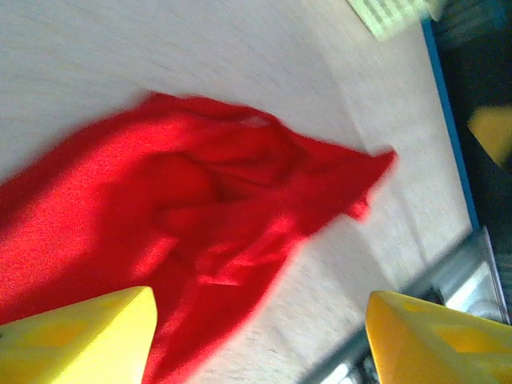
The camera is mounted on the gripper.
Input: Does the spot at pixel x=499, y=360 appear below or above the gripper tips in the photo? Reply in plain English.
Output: The spot at pixel x=499, y=360 appears below the gripper tips in the photo.
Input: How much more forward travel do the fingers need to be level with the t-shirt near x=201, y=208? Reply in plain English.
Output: Looking down the gripper's axis, the fingertips are behind the t-shirt near x=201, y=208 by 6.3 inches.
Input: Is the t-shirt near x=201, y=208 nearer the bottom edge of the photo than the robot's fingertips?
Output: No.
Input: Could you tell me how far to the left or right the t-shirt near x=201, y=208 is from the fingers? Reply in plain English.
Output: Relative to the jaws, the side-to-side position of the t-shirt near x=201, y=208 is 2.0 inches to the left.
